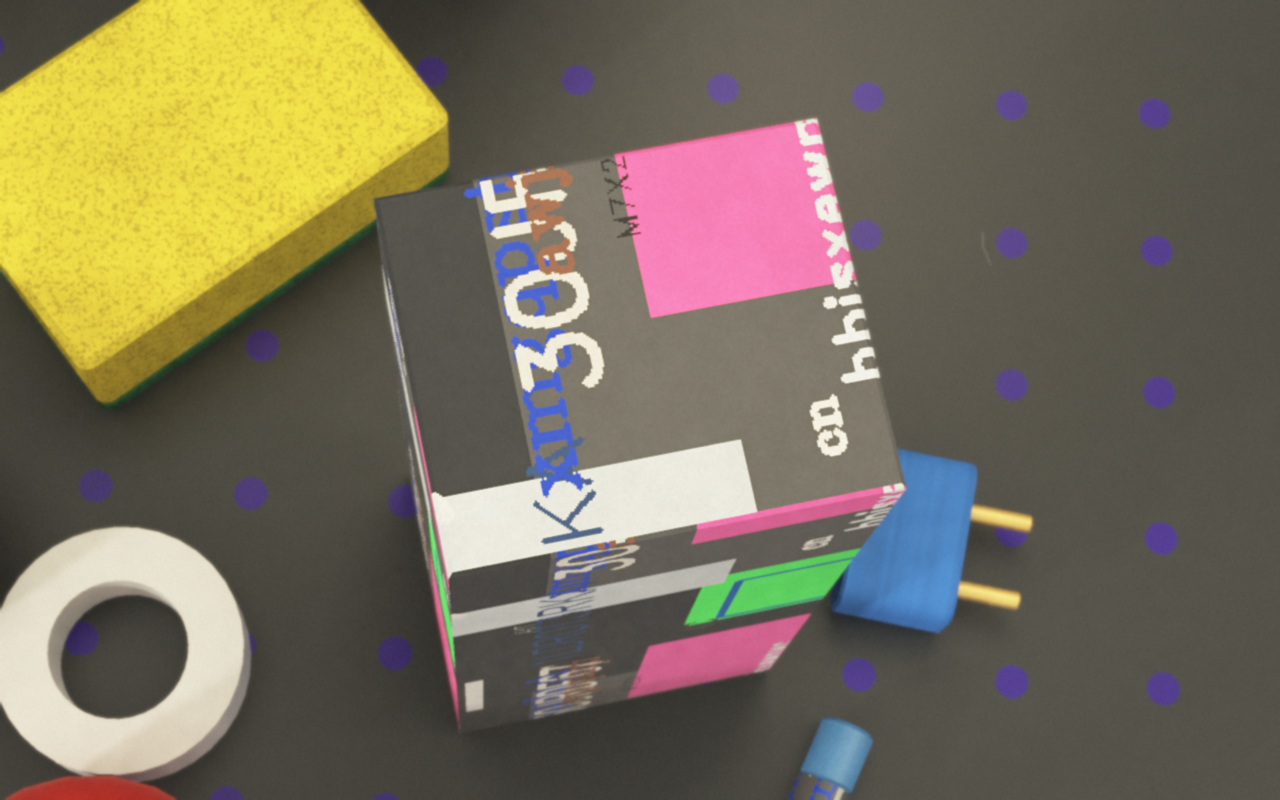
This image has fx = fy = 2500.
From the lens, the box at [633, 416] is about 40 centimeters away.
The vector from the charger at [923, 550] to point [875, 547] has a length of 1 centimeter.
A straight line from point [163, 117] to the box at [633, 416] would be 22 centimeters long.
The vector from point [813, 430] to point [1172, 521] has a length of 24 centimeters.
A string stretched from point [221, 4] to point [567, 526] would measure 24 centimeters.
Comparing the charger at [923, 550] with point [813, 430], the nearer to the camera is point [813, 430].
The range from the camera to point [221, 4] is 59 centimeters.
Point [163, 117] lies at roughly 58 centimeters from the camera.
